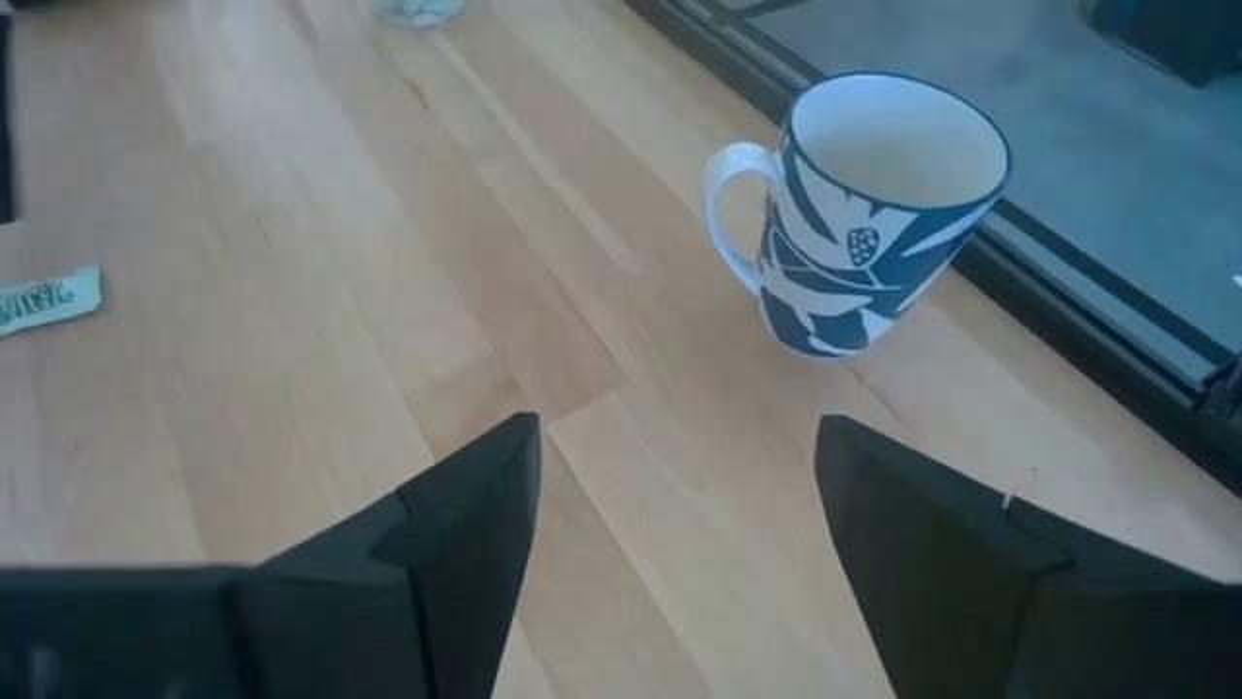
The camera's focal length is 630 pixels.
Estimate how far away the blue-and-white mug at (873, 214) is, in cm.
25.8
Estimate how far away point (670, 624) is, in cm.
23.6
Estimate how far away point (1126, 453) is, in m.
0.291
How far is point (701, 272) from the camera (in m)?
0.345
